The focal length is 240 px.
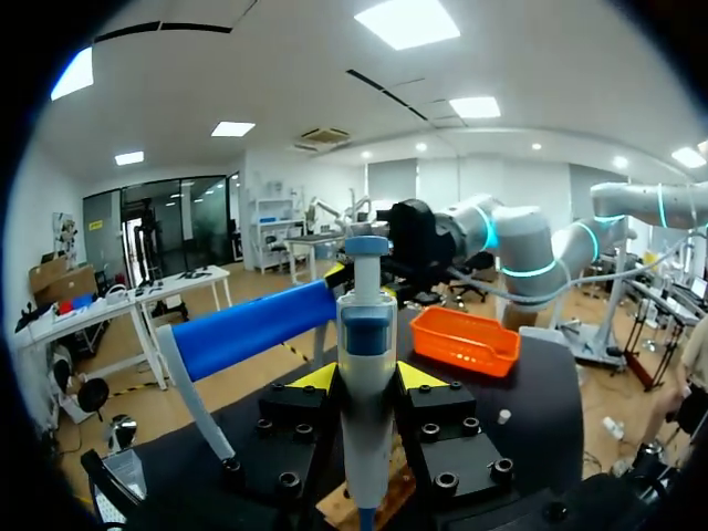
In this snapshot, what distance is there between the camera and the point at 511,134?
269.4cm

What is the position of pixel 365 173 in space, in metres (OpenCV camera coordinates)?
(0.009, -3.003, 6.351)

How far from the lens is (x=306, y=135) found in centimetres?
353.7

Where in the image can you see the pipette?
(366, 366)

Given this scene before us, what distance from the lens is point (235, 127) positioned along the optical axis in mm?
2603

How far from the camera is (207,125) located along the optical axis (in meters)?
2.272

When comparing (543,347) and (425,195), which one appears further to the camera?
(425,195)

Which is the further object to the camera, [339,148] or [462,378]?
[339,148]

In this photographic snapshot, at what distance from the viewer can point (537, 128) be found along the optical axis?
226.9 cm

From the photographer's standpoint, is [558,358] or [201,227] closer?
[558,358]

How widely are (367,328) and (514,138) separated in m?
4.424

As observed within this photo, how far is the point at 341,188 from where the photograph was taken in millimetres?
5911

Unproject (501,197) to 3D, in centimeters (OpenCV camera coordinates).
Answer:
(297.1, -172.9, 429.6)

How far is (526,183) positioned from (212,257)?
740.6 centimetres

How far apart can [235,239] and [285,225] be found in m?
1.726

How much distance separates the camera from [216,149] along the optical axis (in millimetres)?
3416

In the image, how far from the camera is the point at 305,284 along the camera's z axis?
35.9 cm

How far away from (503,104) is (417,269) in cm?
317.6
